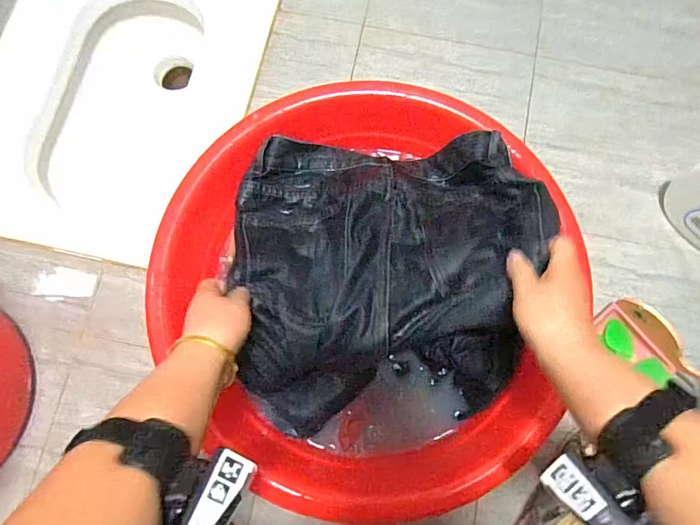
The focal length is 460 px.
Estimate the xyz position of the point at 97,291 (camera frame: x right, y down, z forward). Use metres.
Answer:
(-0.365, 0.043, 0.674)

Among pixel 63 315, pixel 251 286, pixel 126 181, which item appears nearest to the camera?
pixel 251 286

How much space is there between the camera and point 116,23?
806 millimetres

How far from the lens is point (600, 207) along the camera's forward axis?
2.230 ft

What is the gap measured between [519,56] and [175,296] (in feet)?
2.125

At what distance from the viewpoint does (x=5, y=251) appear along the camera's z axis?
66.7cm

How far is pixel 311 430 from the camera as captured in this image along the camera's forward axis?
1.738 ft

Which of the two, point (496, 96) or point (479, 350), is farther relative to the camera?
point (496, 96)

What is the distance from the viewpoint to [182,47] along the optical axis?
2.949ft

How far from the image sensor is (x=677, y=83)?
72.1 centimetres

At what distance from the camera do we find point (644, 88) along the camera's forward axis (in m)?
0.721

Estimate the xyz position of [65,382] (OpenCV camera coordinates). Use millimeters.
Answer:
(-392, 166, 645)

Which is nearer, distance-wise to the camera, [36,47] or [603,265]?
[603,265]

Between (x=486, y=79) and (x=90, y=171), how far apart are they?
70.0cm

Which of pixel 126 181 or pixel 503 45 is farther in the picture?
pixel 126 181

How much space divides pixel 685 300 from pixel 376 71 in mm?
587

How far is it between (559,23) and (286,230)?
598 millimetres

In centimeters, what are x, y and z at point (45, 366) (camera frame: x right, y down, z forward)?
(-41.7, 14.3, 64.1)

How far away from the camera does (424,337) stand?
1.534ft

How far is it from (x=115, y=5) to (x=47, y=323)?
536 millimetres

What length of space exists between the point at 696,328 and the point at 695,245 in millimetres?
120

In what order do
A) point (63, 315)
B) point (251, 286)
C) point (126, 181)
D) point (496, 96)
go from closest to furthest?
point (251, 286)
point (63, 315)
point (496, 96)
point (126, 181)

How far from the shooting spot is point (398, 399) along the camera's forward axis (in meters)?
0.549
